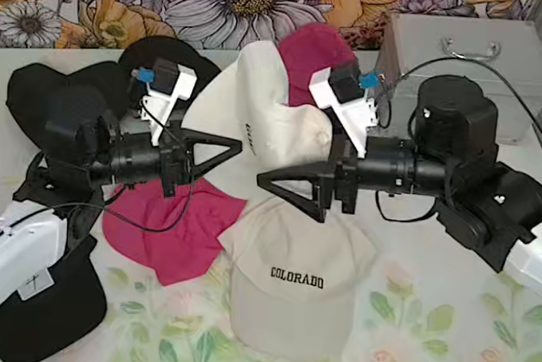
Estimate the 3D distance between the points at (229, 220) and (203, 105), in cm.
29.5
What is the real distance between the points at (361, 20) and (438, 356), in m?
0.643
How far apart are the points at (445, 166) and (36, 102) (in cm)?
75.7
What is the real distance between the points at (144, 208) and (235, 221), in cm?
15.4
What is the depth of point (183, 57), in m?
1.244
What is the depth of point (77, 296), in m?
0.904
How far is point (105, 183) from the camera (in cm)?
69.7
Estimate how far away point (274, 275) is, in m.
0.886
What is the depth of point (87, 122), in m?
0.627
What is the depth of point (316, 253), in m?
0.869
